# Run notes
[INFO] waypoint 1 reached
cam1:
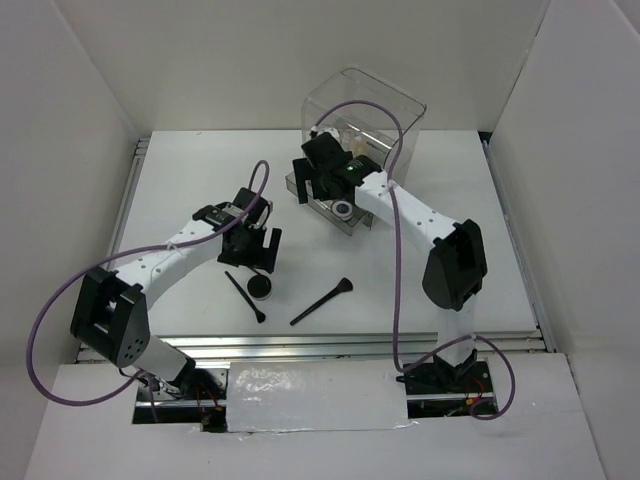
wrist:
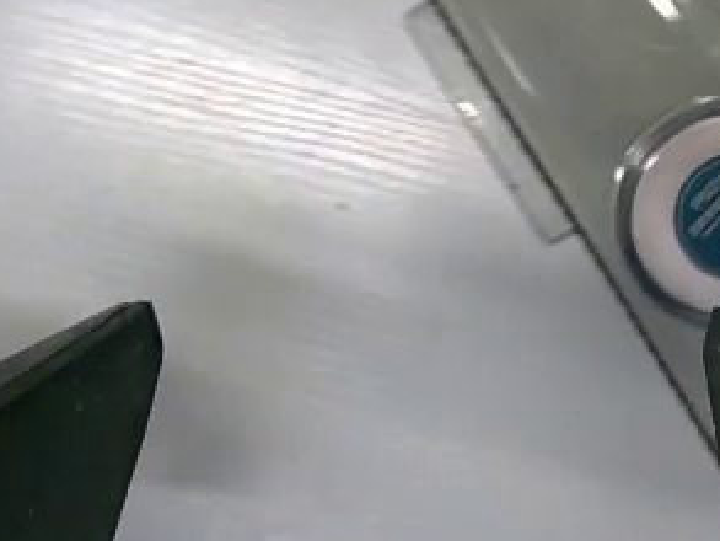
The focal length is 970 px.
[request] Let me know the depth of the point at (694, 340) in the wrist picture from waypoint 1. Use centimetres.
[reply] 33.4 centimetres
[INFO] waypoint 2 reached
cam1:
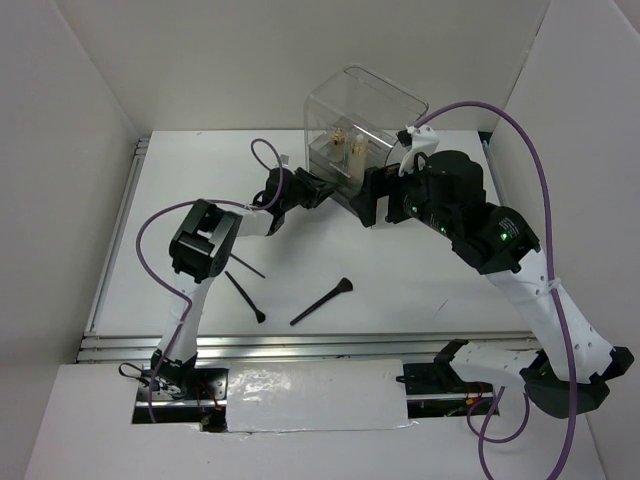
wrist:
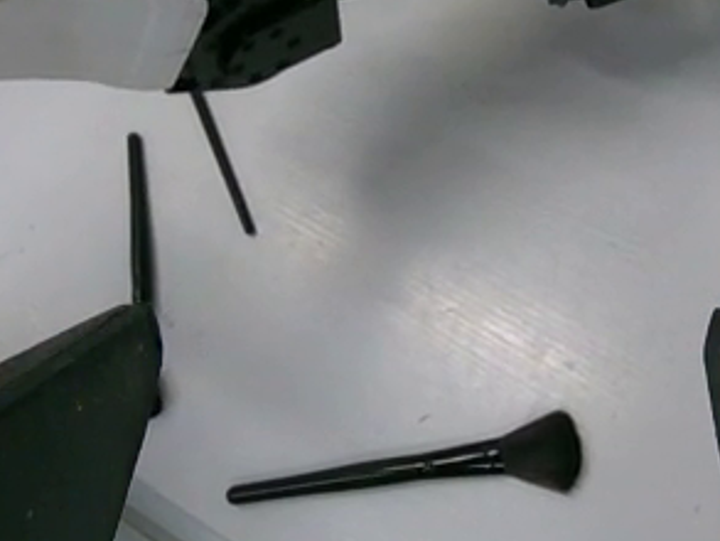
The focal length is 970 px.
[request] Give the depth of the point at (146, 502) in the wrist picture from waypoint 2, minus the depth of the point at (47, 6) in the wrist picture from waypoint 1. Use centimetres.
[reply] 19.6 centimetres
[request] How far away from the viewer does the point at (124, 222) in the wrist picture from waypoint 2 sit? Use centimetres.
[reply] 60.4 centimetres
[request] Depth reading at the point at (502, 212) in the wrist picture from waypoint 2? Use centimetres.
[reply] 53.0 centimetres
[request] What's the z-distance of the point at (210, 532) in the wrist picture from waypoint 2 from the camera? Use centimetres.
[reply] 54.5 centimetres
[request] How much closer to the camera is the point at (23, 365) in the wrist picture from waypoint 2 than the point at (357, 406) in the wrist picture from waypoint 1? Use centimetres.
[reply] 24.1 centimetres
